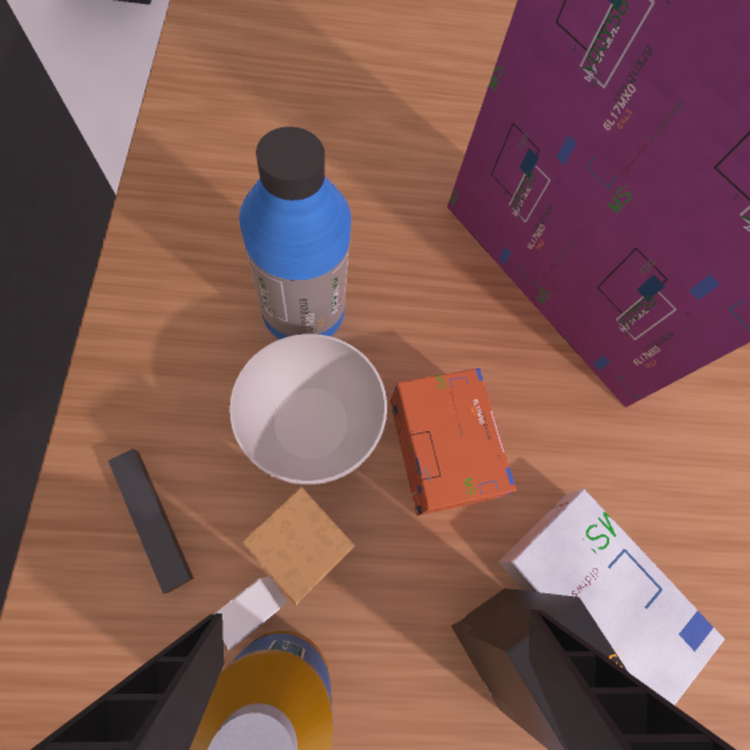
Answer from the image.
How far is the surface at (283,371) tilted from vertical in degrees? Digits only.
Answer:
35
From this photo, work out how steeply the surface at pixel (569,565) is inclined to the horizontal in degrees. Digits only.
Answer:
0
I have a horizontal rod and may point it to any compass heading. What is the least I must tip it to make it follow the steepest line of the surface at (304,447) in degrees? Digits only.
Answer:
0
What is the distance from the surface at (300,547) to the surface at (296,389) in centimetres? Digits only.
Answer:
12
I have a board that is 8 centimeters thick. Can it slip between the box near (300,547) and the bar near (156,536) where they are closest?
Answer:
no
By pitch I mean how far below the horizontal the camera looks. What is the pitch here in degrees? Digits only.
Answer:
69
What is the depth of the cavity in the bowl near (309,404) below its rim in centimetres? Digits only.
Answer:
4
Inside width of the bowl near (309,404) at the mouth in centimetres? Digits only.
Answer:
9
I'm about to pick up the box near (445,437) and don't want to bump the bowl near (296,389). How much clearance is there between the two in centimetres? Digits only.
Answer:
1
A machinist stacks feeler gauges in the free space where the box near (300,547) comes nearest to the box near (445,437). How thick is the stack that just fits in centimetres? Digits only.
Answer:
5
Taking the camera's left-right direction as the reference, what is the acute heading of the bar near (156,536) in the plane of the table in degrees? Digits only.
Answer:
60
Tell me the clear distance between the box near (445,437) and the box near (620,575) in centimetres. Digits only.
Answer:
3
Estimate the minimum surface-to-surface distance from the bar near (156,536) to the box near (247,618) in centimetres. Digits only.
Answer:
3
